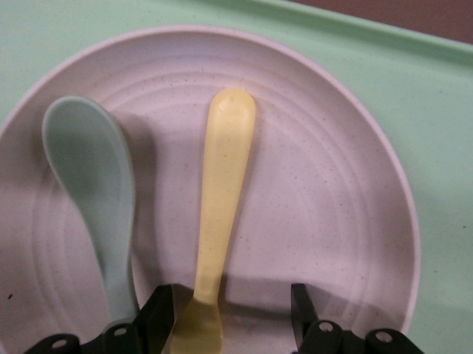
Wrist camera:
The camera's distance to the fork @ <222, 187> comes out to 13.9 centimetres.
The plate @ <328, 195> sits 7.6 centimetres from the gripper's fingertips.
Pointing the fingers straight at the fork @ <222, 187> calls for a shift of 0.3 centimetres to the left and 6.3 centimetres up.
The end effector reaches the spoon @ <93, 171> with its fingertips after moving 6.2 centimetres to the left, 7.0 centimetres up and 1.7 centimetres back.
